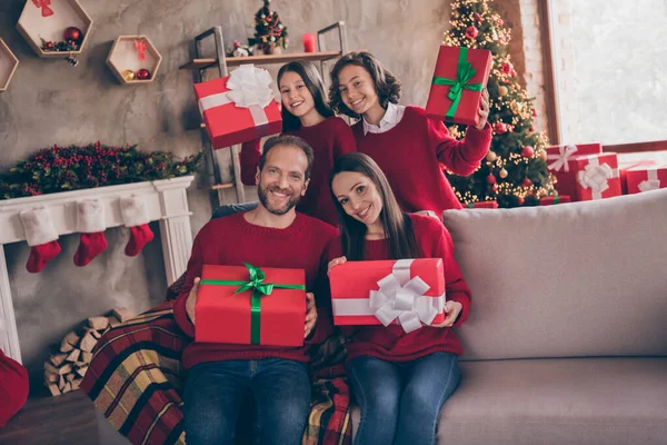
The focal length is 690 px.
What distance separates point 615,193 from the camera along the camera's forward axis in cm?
442

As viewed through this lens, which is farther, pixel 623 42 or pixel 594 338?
pixel 623 42

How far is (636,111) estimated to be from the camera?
5215 millimetres

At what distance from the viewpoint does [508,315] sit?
2.18 meters

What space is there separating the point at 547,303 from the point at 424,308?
0.44 m

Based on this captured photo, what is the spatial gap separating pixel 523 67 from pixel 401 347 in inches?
148

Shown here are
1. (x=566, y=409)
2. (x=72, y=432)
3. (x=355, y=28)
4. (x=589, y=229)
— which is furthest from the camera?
(x=355, y=28)

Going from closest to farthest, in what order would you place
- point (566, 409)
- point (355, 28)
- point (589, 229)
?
point (566, 409)
point (589, 229)
point (355, 28)

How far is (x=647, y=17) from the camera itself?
5117mm

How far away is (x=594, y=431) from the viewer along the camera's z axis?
1.77m

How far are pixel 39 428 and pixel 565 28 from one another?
4.54 m

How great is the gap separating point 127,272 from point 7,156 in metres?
0.93

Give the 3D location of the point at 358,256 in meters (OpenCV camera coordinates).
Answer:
(0.08, 0.11, 2.18)

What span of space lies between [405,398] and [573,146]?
311 centimetres

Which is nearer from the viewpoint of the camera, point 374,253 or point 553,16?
point 374,253

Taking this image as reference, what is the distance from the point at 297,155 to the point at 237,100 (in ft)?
1.30

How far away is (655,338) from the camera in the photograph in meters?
2.05

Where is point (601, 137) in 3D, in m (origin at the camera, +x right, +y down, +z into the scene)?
(2.08, -0.66, 5.38)

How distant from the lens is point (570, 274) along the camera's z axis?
214cm

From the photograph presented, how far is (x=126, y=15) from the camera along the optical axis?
13.4 feet

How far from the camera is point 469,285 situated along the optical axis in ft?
7.34

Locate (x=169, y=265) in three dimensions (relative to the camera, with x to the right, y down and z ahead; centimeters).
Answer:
(-97, 25, 411)
